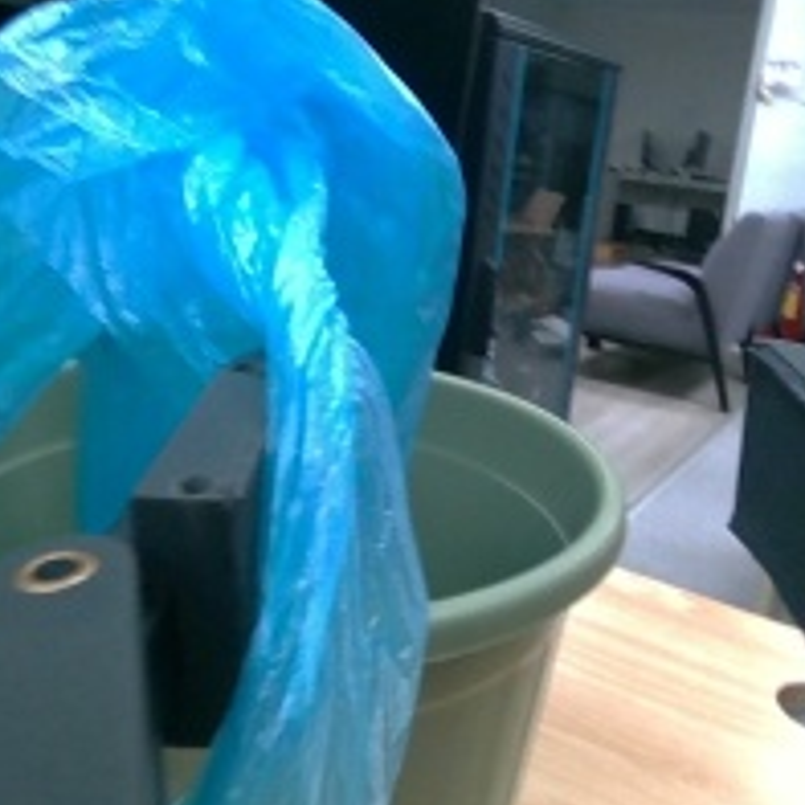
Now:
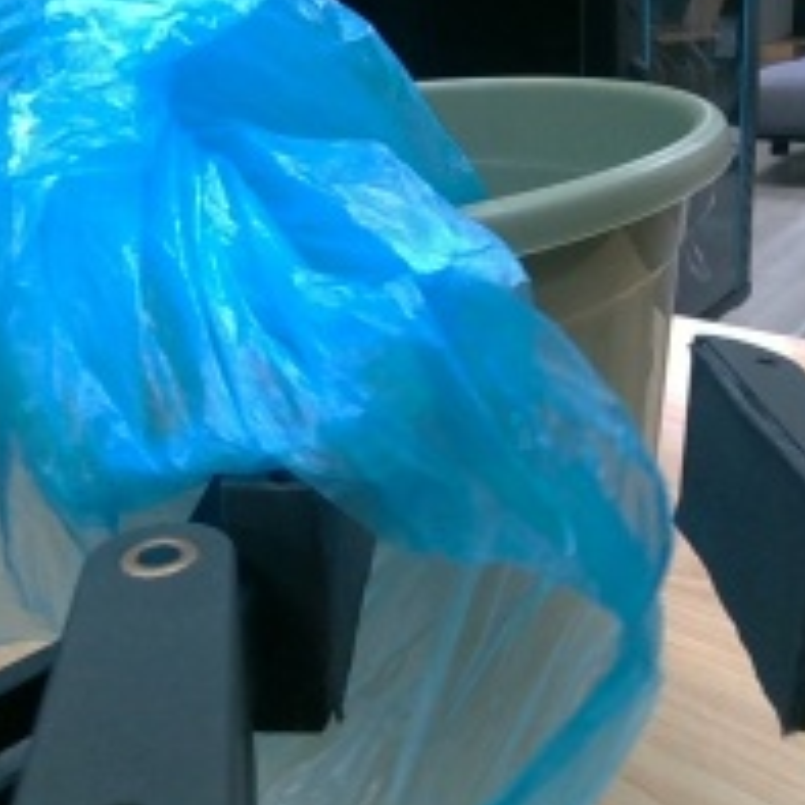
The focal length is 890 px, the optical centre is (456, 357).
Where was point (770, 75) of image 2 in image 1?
[596, 280]
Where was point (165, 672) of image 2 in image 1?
on the gripper
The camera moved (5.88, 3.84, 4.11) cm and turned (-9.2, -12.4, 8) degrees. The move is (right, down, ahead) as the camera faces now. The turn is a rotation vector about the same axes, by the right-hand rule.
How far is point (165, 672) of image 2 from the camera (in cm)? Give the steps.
In image 1: it moves with the camera, so can't triangulate
Depth by eye ~ 6.0 cm
